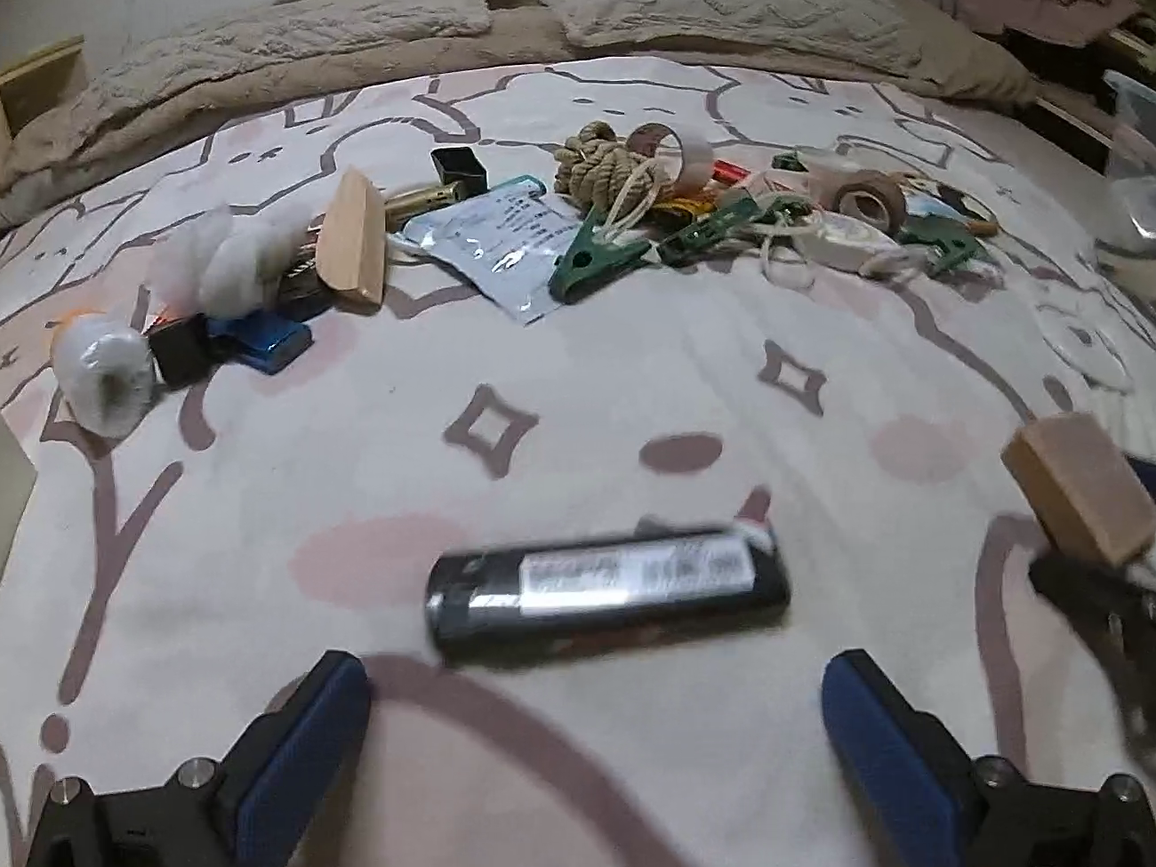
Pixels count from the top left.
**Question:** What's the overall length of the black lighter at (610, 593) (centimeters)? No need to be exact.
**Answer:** 8

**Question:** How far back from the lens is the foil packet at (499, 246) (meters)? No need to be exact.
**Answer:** 0.21

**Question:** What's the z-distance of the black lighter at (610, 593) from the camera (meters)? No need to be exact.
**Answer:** 0.11

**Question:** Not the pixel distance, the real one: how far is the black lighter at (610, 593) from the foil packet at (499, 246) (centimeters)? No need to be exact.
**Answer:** 16

